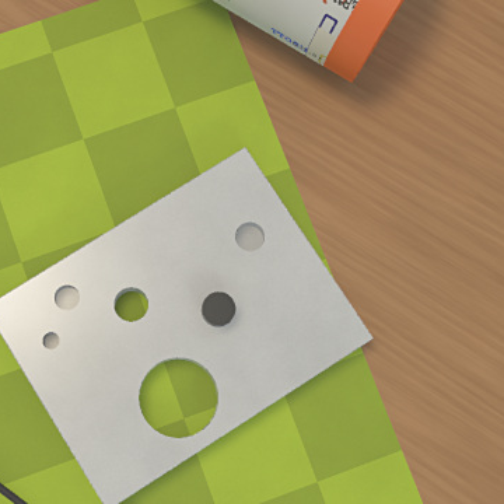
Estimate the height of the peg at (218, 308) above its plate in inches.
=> 0.3 inches.
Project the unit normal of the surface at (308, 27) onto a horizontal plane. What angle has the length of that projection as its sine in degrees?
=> 67°.
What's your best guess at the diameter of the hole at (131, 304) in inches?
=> 0.6 inches.
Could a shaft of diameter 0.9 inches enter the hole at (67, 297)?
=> No.
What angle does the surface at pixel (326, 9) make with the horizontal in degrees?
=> 46°.
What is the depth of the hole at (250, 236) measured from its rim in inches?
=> 0.3 inches.
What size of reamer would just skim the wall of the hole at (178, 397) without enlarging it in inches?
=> 1.4 inches.
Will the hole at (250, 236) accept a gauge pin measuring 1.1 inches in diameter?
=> No.
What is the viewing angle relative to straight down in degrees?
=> 12°.
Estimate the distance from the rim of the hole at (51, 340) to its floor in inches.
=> 0.3 inches.
